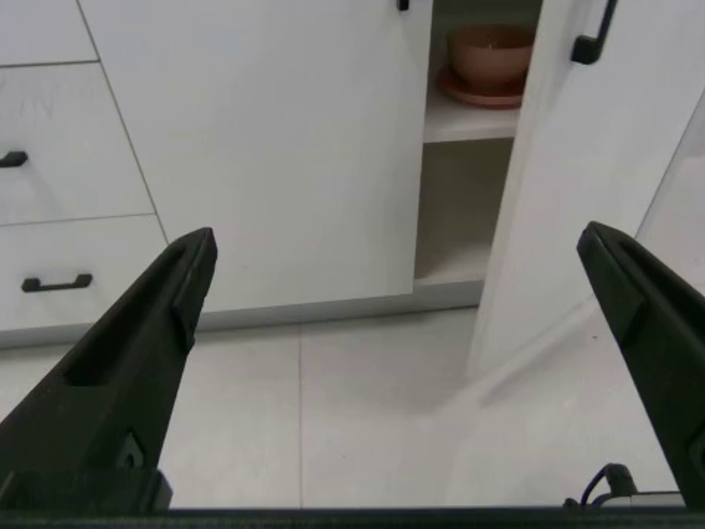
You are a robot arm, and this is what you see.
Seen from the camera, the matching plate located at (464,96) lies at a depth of 29.1 inches.
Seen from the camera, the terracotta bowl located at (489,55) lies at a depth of 28.0 inches.
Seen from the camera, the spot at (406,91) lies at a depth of 23.8 inches.
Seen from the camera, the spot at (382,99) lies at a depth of 24.0 inches.
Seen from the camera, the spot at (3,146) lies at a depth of 24.5 inches.
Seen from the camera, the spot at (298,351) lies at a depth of 34.5 inches.
